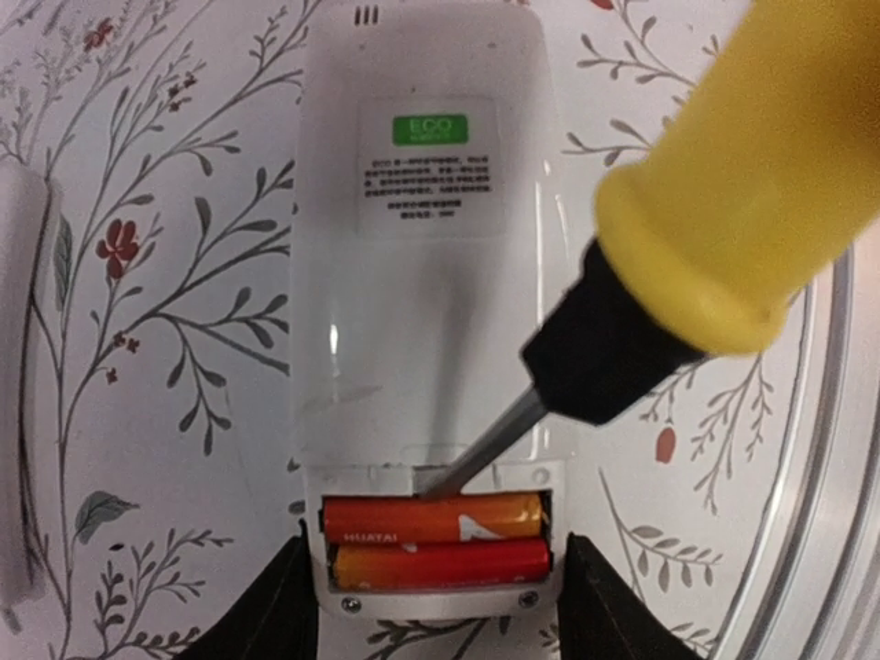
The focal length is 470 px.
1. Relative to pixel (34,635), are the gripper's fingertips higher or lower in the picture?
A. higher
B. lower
A
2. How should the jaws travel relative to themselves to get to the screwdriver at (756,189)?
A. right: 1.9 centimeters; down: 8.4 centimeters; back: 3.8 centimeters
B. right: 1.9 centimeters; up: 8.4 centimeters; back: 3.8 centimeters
B
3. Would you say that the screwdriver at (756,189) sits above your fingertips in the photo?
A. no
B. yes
B
